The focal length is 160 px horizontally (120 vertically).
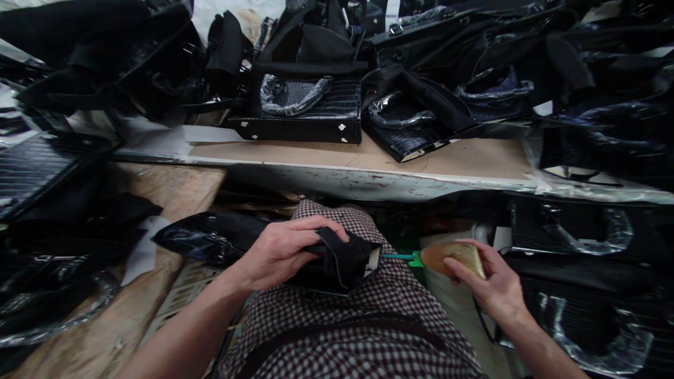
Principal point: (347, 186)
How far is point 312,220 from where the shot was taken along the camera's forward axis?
18.6 cm

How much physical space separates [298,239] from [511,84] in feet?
1.898

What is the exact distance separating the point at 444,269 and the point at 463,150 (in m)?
0.294

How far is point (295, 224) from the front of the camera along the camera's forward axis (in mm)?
180

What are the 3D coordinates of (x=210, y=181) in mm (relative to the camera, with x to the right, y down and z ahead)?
(-300, -16, 361)

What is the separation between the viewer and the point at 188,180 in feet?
1.198

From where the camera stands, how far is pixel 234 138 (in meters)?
0.351

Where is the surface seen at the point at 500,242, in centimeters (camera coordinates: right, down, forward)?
(35.0, 16.8, 37.5)

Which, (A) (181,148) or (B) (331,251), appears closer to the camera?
(B) (331,251)

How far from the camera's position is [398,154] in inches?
11.99

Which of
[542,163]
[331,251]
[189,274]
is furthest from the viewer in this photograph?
[189,274]

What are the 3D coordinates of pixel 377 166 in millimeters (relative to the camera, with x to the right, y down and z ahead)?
(61, -56, 331)

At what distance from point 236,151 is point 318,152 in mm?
194

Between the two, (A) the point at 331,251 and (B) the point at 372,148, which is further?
(B) the point at 372,148

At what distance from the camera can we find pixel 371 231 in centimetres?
41.4

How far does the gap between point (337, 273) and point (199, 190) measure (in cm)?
37.2

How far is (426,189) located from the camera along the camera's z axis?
1.242 feet

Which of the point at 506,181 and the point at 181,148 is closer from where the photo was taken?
the point at 506,181

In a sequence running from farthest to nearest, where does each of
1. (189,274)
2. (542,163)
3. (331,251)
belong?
(189,274) > (542,163) > (331,251)

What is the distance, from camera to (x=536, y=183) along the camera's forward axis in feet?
0.993

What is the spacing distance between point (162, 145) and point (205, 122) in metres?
0.117

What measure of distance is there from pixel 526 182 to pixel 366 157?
30.4 centimetres

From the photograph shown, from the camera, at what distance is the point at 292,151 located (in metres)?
0.364
